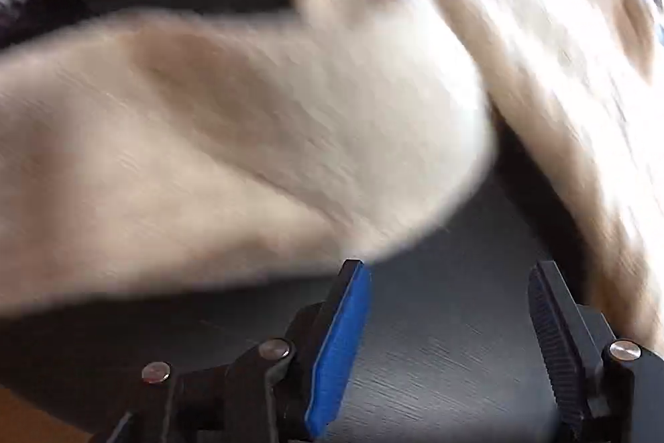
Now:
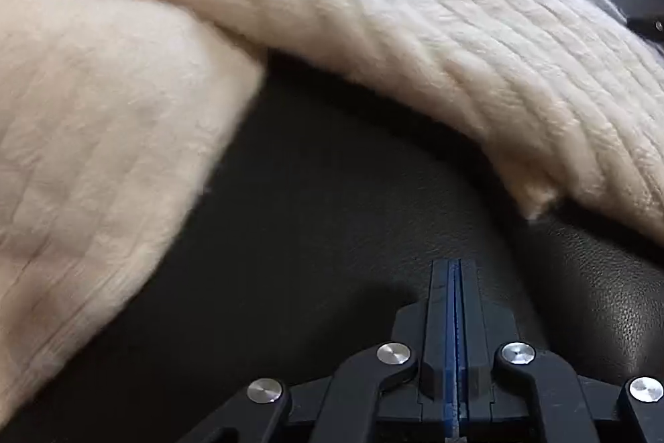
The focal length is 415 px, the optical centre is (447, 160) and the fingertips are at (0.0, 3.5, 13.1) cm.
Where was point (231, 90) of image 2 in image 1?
[477, 158]
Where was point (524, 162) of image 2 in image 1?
[607, 299]
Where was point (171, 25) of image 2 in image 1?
[468, 86]
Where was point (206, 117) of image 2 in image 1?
[458, 173]
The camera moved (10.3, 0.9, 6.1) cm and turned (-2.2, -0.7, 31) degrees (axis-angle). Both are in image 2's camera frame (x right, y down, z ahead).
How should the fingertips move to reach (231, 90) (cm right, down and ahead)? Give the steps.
In image 1: (477, 158)
Lens distortion: too large to triangulate
Estimated depth ≈ 15.9 cm
Right of the camera ≈ -9.3 cm
Down from the camera ≈ -3.0 cm
Offset = (right, down, depth) − fingertips = (-9.3, -3.0, 15.9) − (0.0, 3.5, 13.1) = (-9.3, -6.5, 2.8) cm
Between the fingers? no
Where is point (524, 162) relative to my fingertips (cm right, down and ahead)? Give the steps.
In image 1: (607, 299)
Lens distortion: too large to triangulate
Estimated depth ≈ 17.6 cm
Right of the camera = (x − centre x) × depth / focal length = (524 − 447) × 17.6 / 415 = 3.3 cm
Down from the camera = (y − centre y) × depth / focal length = (162 − 160) × 17.6 / 415 = 0.1 cm
Offset = (right, down, depth) − fingertips = (3.3, 0.1, 17.6) − (0.0, 3.5, 13.1) = (3.3, -3.4, 4.5) cm
Between the fingers? no
